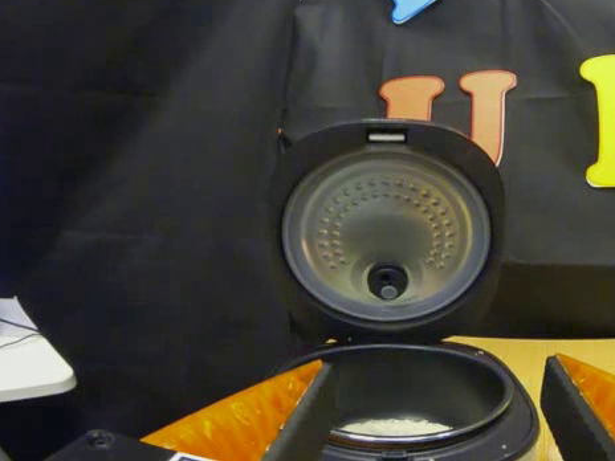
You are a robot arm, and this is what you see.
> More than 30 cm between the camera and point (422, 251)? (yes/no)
Yes
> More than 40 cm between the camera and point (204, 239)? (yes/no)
Yes
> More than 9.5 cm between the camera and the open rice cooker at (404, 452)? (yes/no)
Yes
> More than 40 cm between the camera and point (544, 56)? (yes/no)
Yes
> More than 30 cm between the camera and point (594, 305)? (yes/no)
Yes
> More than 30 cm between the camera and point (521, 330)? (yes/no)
Yes
